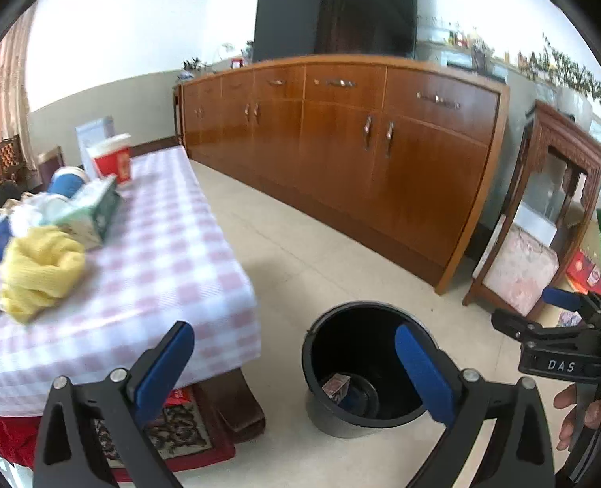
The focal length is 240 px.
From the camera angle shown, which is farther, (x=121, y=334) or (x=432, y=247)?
(x=432, y=247)

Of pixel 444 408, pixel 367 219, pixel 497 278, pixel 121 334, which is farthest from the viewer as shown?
pixel 367 219

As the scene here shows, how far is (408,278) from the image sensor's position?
0.873 meters

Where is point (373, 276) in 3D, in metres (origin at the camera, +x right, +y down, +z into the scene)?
(0.274, 0.119, 0.874)

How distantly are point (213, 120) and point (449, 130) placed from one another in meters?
1.526

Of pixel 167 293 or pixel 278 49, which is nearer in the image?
pixel 167 293

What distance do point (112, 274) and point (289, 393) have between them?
0.490 metres

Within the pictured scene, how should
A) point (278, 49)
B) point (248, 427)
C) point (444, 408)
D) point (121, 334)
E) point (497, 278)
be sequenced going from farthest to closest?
point (278, 49) > point (497, 278) > point (248, 427) > point (121, 334) > point (444, 408)

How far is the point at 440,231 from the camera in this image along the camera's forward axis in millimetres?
737

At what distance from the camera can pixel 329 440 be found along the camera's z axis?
0.403 meters

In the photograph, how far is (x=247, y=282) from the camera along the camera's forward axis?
0.183m

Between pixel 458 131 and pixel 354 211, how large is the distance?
540mm

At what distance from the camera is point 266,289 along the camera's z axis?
78.3cm

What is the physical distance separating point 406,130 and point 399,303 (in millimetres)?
587

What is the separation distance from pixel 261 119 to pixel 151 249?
1170 mm

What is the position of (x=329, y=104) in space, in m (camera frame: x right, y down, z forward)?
(0.119, -0.557, 0.848)

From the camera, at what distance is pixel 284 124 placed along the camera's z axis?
1066 mm

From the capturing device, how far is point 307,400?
45.7cm

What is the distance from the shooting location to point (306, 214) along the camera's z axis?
1213mm

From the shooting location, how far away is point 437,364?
69 mm

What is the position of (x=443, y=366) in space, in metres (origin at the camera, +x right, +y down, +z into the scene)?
(0.052, 0.043, 0.067)

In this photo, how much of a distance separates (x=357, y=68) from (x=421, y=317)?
0.906 meters

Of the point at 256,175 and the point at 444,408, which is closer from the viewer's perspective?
the point at 444,408
